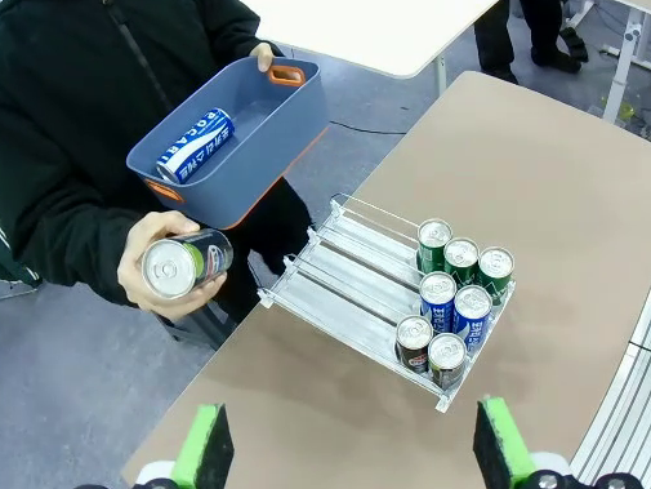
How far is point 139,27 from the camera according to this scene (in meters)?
0.643

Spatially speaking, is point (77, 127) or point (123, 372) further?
point (123, 372)

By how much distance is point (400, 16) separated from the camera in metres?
1.306

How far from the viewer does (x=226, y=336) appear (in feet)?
5.566

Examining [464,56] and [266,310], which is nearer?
[266,310]

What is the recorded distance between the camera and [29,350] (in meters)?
1.991

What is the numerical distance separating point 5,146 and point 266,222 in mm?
640

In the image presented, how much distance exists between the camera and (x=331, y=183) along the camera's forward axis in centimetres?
222.2

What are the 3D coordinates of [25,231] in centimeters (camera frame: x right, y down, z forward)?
(-46.5, -2.4, 61.1)

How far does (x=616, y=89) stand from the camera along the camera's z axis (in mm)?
1620

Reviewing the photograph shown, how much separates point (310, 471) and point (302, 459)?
0.074 ft

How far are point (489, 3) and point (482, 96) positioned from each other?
1.691 ft

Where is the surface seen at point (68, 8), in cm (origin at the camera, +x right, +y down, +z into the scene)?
(-38.9, -35.6, 55.8)

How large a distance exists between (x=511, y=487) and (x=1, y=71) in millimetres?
760

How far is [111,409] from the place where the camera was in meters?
1.739

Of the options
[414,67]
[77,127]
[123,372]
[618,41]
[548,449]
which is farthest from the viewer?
[618,41]

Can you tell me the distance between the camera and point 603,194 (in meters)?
0.813
